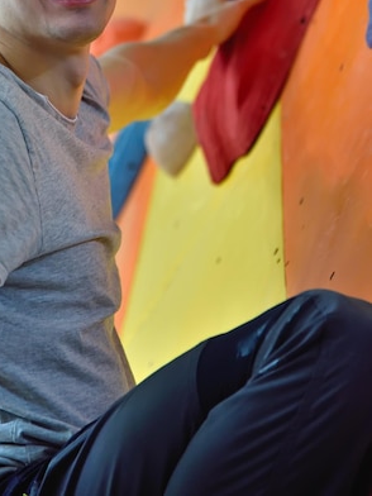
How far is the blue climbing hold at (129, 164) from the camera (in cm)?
378.1
